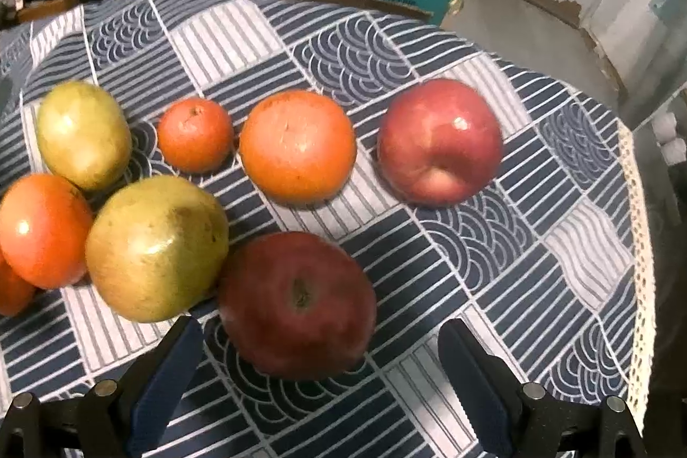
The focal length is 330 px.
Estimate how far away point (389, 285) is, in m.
0.179
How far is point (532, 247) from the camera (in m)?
0.188
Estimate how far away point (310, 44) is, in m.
0.217
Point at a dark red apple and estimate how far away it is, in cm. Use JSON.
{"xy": [297, 302], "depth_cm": 11.7}
